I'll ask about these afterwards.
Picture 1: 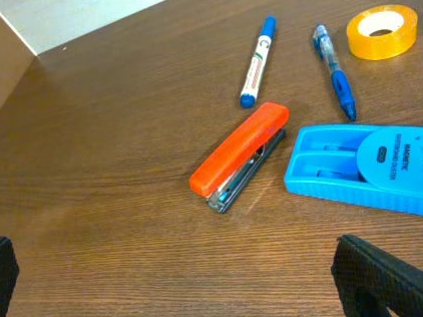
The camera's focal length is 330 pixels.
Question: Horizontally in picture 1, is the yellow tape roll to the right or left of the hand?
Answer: Right

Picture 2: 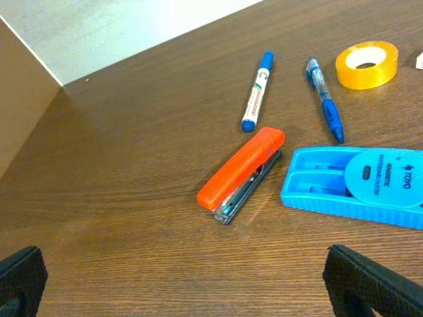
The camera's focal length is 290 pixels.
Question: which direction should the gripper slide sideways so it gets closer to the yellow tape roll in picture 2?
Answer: Right

